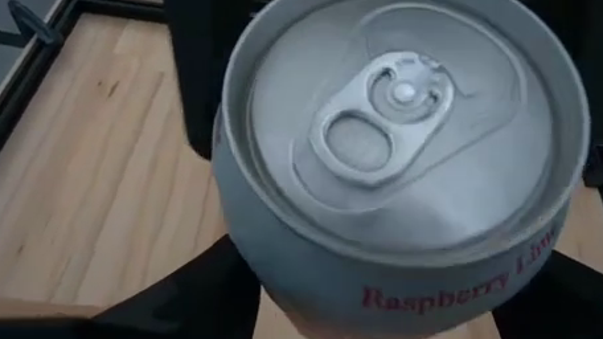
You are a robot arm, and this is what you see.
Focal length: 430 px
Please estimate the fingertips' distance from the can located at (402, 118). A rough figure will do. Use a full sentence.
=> Measured from the fingertips, the can located at (402, 118) is 0.06 m away.
